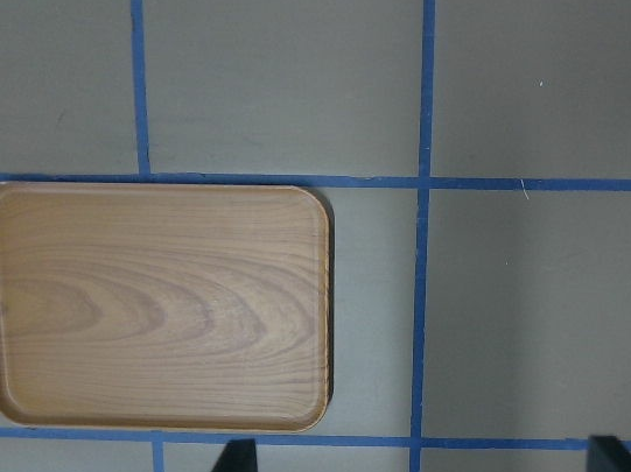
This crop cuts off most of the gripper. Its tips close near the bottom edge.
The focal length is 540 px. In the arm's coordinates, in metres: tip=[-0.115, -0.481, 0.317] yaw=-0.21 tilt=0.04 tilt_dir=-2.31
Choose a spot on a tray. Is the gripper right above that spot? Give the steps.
Tray: at (165, 307)
Spot straight below the gripper: (397, 271)
Gap right in the picture ≈ -0.208 m
Gap up in the picture ≈ -0.030 m
Picture right, in the arm's axes = (cos(yaw), sin(yaw)) = (cos(-0.21), sin(-0.21)) = (0.978, -0.208)
Picture up, in the arm's axes = (-sin(yaw), cos(yaw)) = (0.208, 0.978)
Move = gap right × picture right + gap up × picture up = -0.208 × (0.978, -0.208) + (-0.030) × (0.208, 0.978) = (-0.210, 0.014) m
Target = tip + move = (-0.115, -0.481) + (-0.210, 0.014) = (-0.325, -0.467) m
Distance to move = √((-0.210)² + 0.014²) = 0.210 m
Lined up (within 0.02 m)? 0.210 ≥ 0.02, so no
